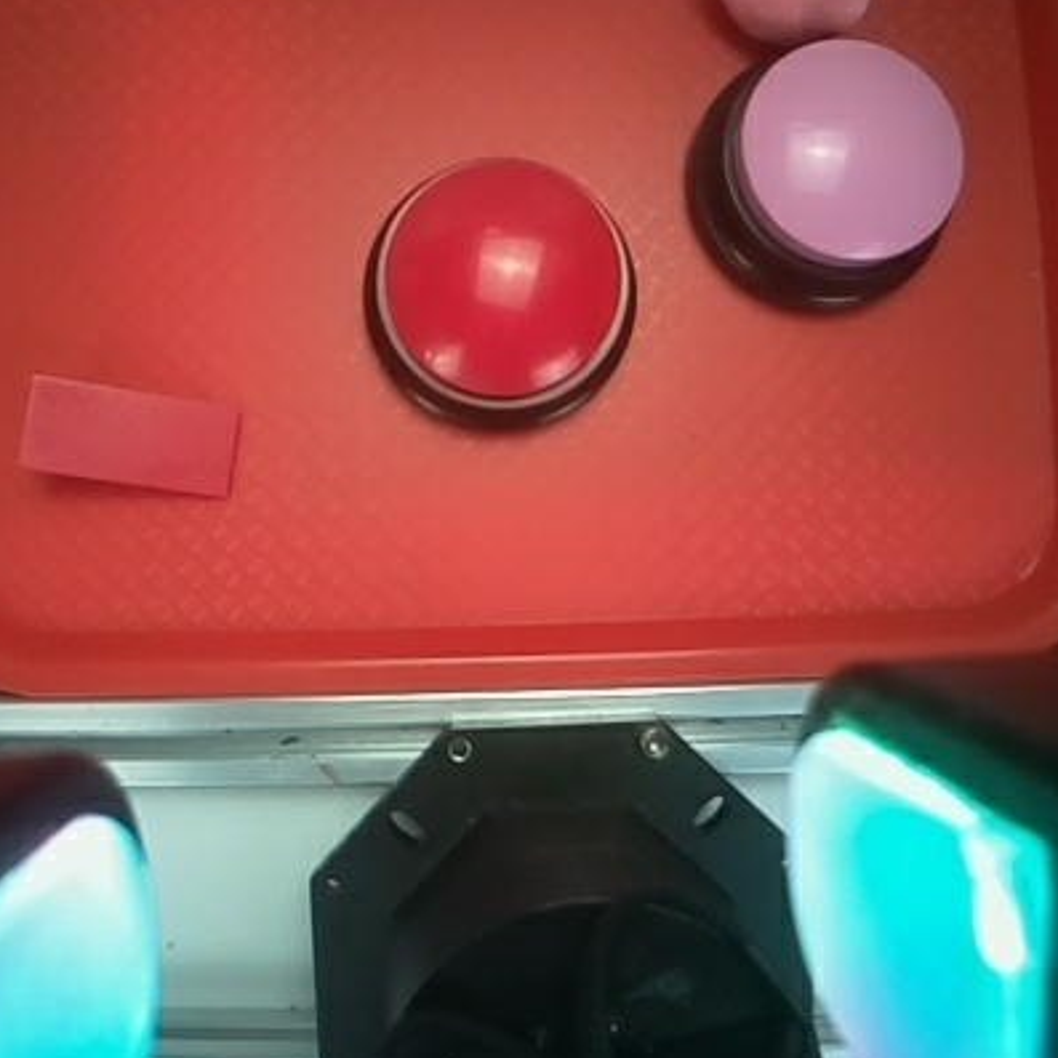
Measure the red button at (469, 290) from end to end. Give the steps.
Real span ≈ 8.0 cm
Endpoints: (371, 290), (632, 290)
Span in the image = 632 - 371 = 261 px
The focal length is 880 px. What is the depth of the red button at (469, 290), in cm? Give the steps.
Depth = focal length * real span / span in the image = 880 * 8.0 / 261 = 27.0 cm
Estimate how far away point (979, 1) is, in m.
0.303
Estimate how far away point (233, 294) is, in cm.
29.1
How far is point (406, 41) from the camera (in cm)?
29.6
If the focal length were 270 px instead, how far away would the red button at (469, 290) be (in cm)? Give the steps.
Depth = focal length * real span / span in the image = 270 * 8.0 / 261 = 8.3 cm
